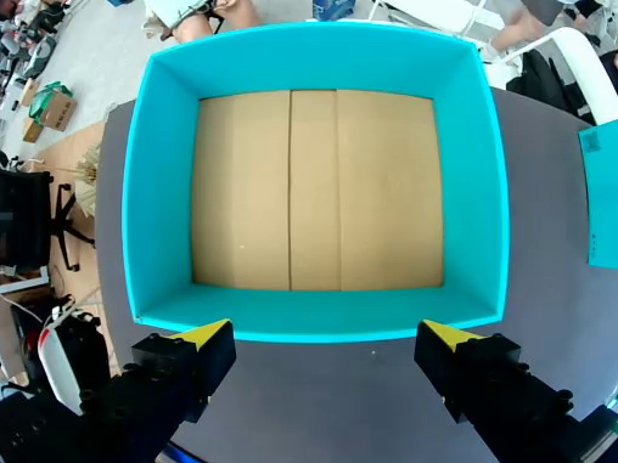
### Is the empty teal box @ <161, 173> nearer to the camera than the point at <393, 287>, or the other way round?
the empty teal box @ <161, 173>

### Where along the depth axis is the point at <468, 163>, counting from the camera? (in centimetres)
24.5 centimeters

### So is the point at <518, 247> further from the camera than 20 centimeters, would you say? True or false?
true

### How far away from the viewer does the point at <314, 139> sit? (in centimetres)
32.9 centimeters

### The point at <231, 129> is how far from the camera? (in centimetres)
33.6 centimeters

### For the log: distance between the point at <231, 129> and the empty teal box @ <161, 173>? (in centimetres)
12.2 centimeters

